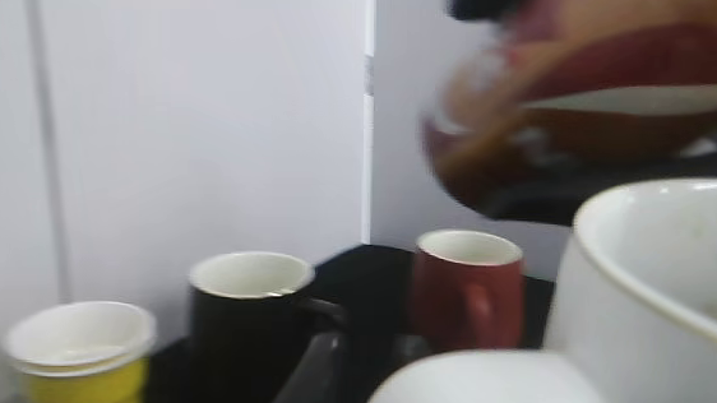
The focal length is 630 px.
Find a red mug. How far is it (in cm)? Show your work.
Position in the image: (466, 290)
Edges: (410, 291), (524, 291)
Size in pixels = 524 - 410 = 114 px
Physical size ≈ 9.4 cm
Distance = focal length * physical size / size in pixels = 630 * 9.4 / 114 = 51.9 cm
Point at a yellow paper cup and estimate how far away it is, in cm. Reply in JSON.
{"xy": [79, 390], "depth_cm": 32.6}
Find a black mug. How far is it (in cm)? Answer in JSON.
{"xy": [257, 333], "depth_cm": 40.3}
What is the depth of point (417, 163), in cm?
75.3
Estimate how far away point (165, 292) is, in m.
0.50
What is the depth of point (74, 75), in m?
0.41
